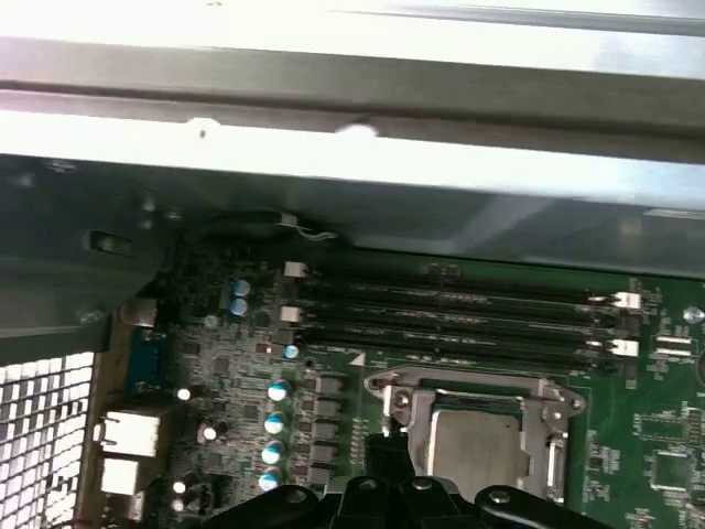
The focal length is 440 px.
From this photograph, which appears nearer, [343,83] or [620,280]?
[343,83]

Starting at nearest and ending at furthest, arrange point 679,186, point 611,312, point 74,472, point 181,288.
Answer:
point 679,186 < point 74,472 < point 611,312 < point 181,288

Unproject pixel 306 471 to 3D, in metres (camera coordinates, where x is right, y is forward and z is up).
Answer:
(-0.021, 0.203, -0.094)

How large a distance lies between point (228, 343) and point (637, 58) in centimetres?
26.7

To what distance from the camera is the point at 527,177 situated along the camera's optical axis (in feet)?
0.204

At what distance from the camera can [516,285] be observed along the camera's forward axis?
207 mm

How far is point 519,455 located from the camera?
197mm

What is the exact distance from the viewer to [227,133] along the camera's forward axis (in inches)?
2.56

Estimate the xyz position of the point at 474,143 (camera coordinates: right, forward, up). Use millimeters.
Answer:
(18, 63, 18)

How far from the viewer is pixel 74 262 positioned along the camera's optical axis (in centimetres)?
12.4

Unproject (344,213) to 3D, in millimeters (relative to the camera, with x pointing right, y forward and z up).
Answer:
(-2, 163, 21)

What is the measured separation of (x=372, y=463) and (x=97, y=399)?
12.4cm

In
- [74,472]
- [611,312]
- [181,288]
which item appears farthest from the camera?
[181,288]

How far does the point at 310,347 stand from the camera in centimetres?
21.0

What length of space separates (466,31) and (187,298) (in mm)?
211

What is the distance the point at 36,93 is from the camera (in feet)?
0.223

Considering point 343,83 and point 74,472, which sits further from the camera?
point 74,472

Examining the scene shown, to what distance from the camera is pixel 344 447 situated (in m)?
0.206

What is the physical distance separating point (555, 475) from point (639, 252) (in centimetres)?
10.5

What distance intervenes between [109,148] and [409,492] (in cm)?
9.9

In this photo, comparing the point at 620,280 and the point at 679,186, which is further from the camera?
the point at 620,280

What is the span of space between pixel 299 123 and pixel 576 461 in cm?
20.8

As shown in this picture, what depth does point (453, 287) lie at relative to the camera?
0.208 metres
